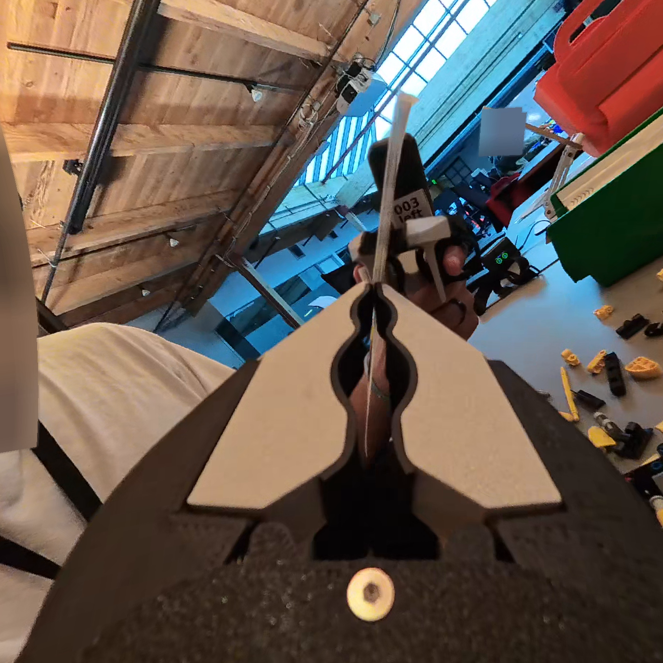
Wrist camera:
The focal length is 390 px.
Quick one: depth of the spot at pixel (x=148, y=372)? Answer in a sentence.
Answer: The spot at pixel (x=148, y=372) appears at a camera distance of 0.427 meters.
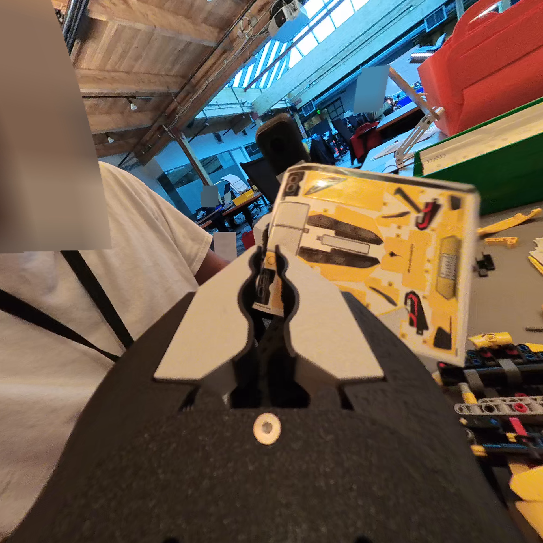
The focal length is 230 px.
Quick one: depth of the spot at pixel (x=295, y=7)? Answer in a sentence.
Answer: The spot at pixel (x=295, y=7) appears at a camera distance of 3.437 meters.
